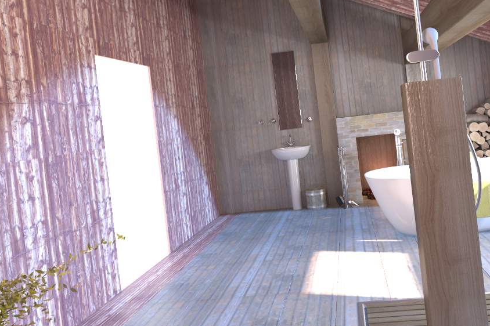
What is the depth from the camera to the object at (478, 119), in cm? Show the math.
Edges: (466, 118), (489, 118)
Real span across the view ≈ 32.5 cm
Span in pixels = 489 − 466 = 23 px
Focal length ≈ 510 px
Distance from the camera = focal length × real span / span in pixels = 510 × 32.5 / 23 = 720.7 cm
